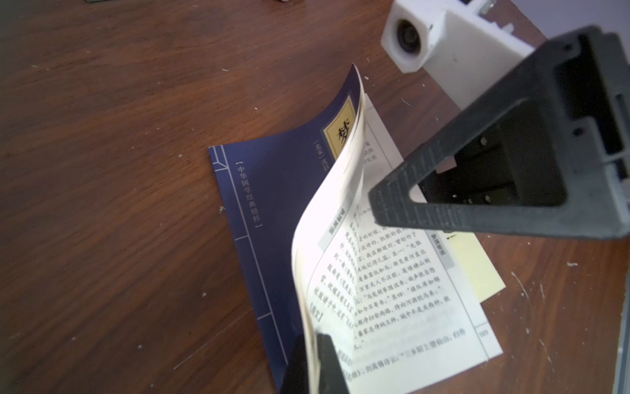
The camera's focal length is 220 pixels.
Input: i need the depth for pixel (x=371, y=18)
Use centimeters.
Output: 26.8 cm
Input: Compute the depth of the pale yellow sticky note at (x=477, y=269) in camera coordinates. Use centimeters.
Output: 20.0 cm
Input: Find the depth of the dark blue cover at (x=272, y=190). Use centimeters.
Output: 16.6 cm
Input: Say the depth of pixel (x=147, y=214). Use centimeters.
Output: 13.9 cm
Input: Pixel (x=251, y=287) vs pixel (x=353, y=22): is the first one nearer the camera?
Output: Yes
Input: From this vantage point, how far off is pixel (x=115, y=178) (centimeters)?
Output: 14.1 cm
